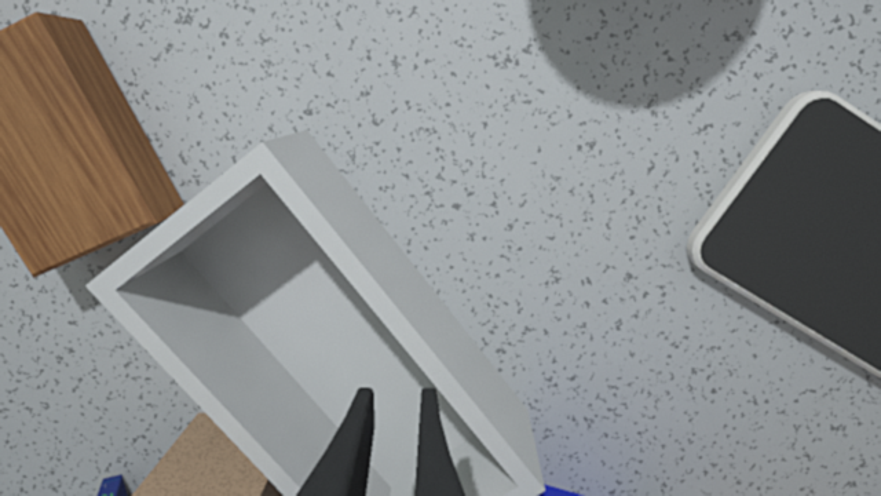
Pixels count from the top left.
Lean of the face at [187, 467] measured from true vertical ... 0°
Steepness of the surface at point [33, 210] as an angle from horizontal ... 0°
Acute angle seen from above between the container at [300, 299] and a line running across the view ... 53°
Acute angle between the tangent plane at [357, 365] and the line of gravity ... 90°
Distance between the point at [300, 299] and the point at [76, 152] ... 8.7 centimetres
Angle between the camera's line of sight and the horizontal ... 74°
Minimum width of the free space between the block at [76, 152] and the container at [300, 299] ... 0.4 centimetres
